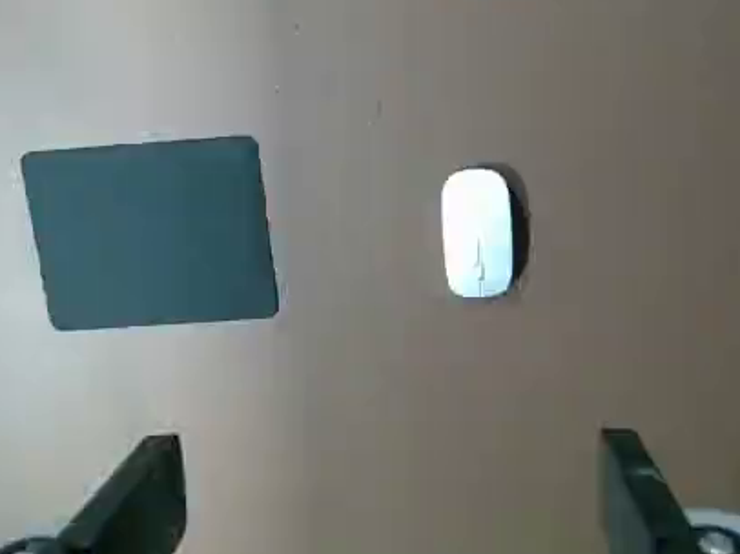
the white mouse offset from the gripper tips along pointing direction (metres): 0.439
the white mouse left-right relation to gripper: right
